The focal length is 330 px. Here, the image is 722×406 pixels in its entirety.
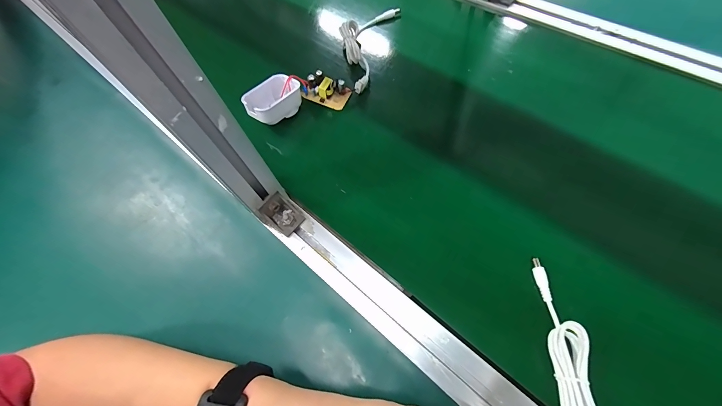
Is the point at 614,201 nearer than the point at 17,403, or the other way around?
the point at 17,403

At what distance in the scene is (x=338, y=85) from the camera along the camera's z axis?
1.393 feet

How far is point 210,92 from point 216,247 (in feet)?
0.61

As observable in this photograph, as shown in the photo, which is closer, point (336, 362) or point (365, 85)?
point (336, 362)

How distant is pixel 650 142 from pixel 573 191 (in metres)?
0.10

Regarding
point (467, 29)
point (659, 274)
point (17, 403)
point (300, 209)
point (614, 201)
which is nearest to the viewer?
point (17, 403)

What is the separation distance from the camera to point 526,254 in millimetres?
487

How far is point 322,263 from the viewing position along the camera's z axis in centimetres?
33.6

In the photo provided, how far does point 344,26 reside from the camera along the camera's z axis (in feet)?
1.54

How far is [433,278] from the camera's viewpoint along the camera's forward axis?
1.627ft

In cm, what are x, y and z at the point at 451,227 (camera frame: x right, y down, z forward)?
(13.8, 3.7, 50.8)

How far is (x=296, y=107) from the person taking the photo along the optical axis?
1.410 feet

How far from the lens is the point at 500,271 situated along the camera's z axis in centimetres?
49.2

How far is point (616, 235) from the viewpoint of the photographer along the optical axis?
0.44 meters

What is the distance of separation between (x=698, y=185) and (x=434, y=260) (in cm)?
32.9

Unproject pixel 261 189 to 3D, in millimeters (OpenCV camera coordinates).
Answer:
(-97, -14, 324)

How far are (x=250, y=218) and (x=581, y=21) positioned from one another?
504 mm

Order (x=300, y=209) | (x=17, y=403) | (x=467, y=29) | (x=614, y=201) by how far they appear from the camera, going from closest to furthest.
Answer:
(x=17, y=403)
(x=300, y=209)
(x=614, y=201)
(x=467, y=29)

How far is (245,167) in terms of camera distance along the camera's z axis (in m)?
0.30

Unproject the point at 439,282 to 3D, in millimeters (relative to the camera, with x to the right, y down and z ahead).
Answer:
(118, 119, 496)

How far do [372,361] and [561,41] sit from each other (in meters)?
0.47

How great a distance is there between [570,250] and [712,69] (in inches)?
10.54

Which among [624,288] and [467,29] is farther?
[467,29]
